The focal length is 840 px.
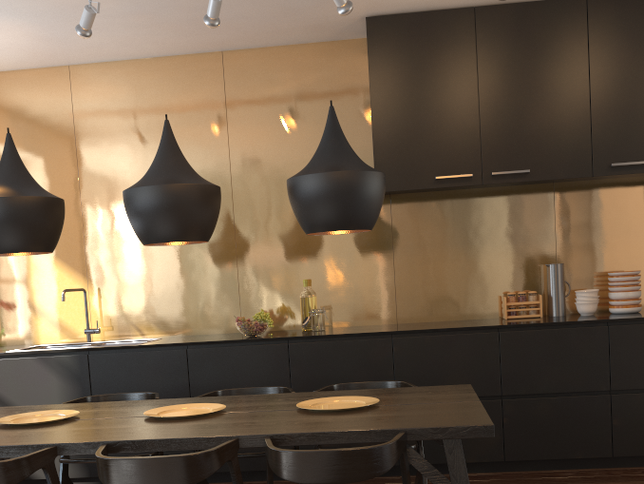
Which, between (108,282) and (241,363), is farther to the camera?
(108,282)

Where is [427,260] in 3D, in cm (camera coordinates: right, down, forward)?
(71, 12, 568)

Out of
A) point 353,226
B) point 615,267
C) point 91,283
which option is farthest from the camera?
point 91,283

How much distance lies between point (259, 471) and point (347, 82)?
8.59ft

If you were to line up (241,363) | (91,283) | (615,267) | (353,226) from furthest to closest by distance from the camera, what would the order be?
1. (91,283)
2. (615,267)
3. (241,363)
4. (353,226)

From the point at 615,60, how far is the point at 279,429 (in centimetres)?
331

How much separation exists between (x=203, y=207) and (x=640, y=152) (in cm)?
290

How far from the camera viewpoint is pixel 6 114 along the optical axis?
6.01m

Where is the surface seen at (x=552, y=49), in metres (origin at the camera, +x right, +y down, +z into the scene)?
(1.37, -1.13, 5.18)

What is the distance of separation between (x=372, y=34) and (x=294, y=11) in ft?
1.64

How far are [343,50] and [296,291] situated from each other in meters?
1.62

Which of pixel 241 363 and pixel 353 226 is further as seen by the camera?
pixel 241 363

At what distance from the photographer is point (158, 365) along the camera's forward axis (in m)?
5.12

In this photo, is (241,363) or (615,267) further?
(615,267)

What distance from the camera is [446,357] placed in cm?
495

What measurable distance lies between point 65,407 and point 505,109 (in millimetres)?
3073

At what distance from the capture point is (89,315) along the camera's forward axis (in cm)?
590

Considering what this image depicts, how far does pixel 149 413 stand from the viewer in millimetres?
3578

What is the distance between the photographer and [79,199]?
19.5 feet

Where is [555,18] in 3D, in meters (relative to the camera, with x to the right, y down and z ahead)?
(1.38, -1.31, 5.19)

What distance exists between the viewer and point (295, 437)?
9.70 feet

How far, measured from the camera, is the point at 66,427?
3.41 meters

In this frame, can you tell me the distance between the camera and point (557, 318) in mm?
5249
